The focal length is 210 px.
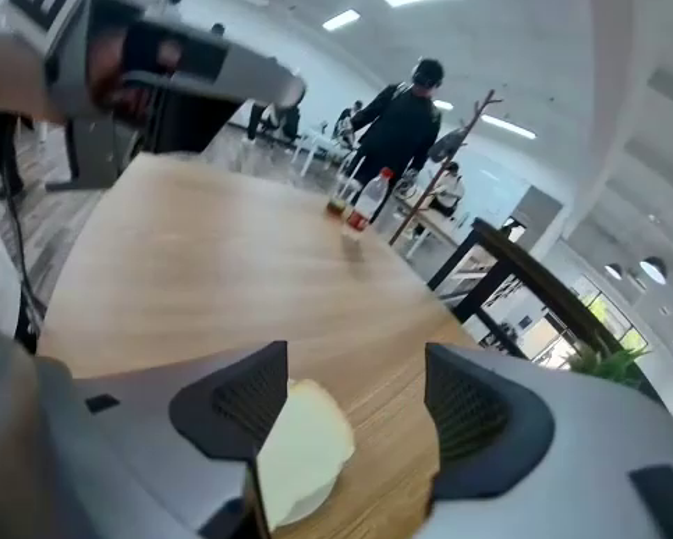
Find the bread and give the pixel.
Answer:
[305, 454]

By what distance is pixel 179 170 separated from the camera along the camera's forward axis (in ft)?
1.553

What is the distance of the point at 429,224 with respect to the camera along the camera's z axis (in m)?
1.590

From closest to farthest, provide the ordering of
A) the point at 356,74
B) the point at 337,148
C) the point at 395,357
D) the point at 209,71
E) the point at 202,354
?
the point at 209,71 < the point at 202,354 < the point at 395,357 < the point at 337,148 < the point at 356,74

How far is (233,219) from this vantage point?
450 millimetres

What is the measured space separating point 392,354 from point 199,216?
47.6 cm

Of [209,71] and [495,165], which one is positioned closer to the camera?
[209,71]

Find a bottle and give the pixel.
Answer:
(379, 198)

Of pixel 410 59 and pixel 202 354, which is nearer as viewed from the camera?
pixel 202 354

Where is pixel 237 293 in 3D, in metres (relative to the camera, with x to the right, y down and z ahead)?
(-0.158, 0.040, 0.324)

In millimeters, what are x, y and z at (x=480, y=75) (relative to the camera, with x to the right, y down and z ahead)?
(3095, -4126, 2844)

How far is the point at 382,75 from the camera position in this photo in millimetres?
4282

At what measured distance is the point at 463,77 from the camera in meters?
3.262

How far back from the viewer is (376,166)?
151.5 centimetres

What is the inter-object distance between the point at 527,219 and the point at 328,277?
590.7cm

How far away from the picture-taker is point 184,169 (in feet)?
1.603

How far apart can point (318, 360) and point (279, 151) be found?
498.8 cm

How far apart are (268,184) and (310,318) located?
1.689 feet

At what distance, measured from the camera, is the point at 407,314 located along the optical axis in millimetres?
494
